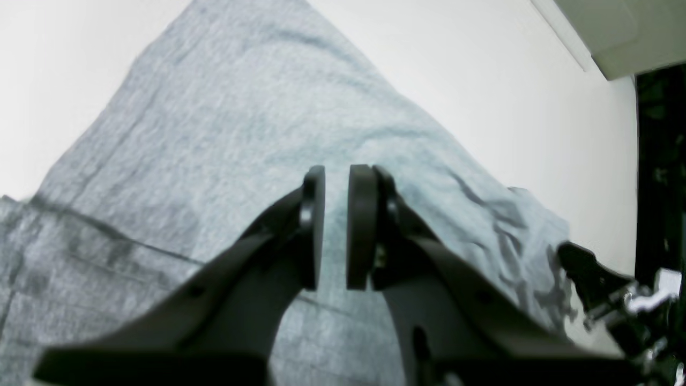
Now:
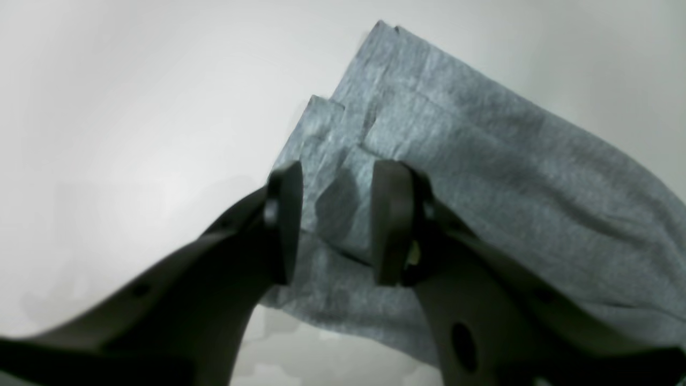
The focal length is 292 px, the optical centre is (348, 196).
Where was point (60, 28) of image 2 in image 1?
out of view
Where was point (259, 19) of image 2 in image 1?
[15, 58]
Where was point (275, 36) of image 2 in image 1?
[34, 77]
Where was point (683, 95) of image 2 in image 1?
[428, 170]
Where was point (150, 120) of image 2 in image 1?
out of view
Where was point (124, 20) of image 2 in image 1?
out of view
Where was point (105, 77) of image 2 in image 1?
out of view
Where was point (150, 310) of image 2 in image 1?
on the gripper
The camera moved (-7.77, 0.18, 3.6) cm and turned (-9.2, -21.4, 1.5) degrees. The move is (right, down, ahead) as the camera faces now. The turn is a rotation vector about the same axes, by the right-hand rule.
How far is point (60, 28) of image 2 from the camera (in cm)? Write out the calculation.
Match in image 1: out of view, so can't triangulate
Depth by eye ≈ 17.8 cm
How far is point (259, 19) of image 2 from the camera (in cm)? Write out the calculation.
Match in image 1: (15, 58)
Lens distortion: too large to triangulate
Depth by eye ≈ 19.4 cm
